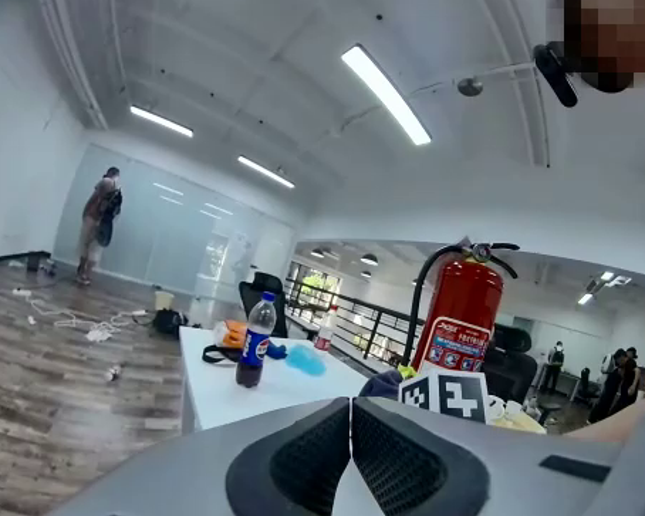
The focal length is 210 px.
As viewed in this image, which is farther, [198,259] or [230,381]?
[198,259]

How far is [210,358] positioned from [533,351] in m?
5.577

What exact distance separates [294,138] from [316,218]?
201.3 cm

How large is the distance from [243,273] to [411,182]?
4177 millimetres

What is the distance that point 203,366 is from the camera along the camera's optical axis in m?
0.498

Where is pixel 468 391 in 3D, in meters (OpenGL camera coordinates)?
(0.159, -0.143, -0.173)

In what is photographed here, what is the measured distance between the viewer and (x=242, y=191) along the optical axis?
200.88 inches

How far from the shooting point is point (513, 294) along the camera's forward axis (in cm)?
363.1

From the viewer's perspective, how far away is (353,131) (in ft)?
11.389

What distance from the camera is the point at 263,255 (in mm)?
5468

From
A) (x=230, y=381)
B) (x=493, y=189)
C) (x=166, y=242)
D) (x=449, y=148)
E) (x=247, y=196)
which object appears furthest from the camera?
(x=247, y=196)

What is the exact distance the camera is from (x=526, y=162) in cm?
209.2

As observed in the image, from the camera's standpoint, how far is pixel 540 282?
126.21 inches

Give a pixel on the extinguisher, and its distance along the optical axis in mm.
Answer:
[461,330], 296 mm

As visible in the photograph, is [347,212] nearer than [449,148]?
No

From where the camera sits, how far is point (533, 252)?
184.5 centimetres

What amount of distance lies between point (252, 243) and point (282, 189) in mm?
1605

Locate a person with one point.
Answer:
(101, 221)

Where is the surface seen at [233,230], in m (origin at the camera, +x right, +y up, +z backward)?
(-2.094, 0.666, -5.019)
